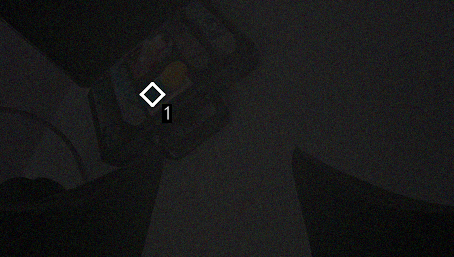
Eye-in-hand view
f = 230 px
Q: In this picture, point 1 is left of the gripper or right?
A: My answer: left.
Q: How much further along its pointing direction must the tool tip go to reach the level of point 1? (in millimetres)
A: Point 1 is 219 mm ahead.
